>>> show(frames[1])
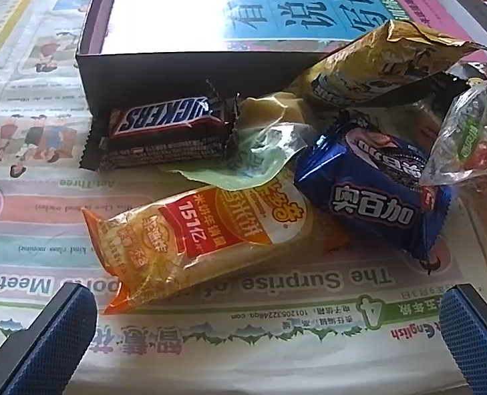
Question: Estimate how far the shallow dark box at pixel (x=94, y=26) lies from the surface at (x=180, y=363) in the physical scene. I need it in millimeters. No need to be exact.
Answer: 193

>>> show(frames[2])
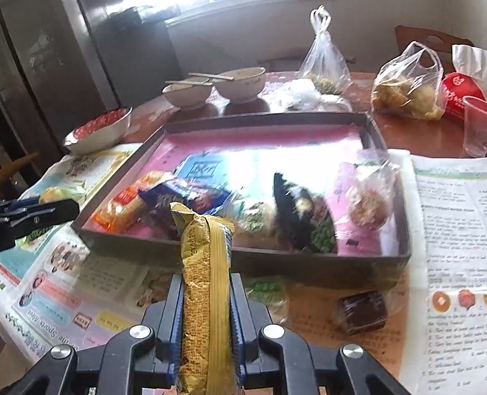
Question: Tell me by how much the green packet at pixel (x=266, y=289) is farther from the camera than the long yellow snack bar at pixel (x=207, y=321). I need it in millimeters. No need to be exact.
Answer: 72

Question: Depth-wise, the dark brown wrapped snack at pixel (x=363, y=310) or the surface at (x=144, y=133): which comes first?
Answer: dark brown wrapped snack at pixel (x=363, y=310)

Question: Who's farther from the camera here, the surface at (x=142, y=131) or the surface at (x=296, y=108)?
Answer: surface at (x=142, y=131)

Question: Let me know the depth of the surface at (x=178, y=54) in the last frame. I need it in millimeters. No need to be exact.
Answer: 1287

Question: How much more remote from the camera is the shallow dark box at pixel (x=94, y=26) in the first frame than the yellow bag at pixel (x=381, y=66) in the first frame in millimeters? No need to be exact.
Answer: 82

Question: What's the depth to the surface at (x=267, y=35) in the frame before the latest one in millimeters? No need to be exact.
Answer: 259

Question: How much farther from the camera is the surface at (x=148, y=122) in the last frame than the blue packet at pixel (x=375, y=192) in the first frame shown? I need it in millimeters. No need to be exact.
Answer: 401

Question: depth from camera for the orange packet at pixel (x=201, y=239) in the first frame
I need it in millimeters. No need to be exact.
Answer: 148

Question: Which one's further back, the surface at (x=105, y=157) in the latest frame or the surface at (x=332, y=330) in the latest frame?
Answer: surface at (x=105, y=157) in the latest frame

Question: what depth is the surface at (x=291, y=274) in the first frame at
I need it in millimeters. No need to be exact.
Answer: 170

